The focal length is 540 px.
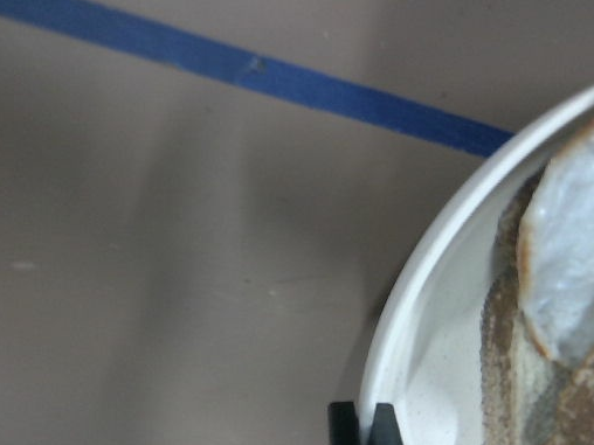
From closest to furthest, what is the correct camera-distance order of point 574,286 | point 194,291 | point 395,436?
point 395,436 < point 574,286 < point 194,291

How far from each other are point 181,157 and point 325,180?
0.044 meters

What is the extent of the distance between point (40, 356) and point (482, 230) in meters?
0.150

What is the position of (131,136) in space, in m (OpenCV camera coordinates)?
(-0.046, -0.024, 0.155)

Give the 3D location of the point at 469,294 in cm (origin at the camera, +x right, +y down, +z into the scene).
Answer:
(5.7, 2.4, 17.7)

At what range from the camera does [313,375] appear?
0.659 ft

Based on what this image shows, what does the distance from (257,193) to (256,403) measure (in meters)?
0.085

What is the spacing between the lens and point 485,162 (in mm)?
171

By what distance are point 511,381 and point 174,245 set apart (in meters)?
0.117

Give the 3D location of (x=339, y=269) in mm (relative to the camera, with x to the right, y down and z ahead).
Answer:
(14, 16, 183)

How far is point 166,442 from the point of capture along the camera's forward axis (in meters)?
0.204

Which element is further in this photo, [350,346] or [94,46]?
[350,346]

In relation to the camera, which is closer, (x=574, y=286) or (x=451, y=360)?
(x=574, y=286)

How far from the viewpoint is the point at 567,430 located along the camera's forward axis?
159mm

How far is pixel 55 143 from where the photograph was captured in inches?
6.00

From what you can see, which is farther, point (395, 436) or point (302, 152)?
point (302, 152)

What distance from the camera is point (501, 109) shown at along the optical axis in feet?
0.547

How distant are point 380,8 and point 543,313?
102mm

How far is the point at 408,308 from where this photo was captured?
0.171 metres

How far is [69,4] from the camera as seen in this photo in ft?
0.454

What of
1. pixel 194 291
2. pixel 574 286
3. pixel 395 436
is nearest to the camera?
pixel 395 436

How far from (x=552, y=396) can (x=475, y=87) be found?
0.323ft

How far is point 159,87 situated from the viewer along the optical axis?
0.492 feet
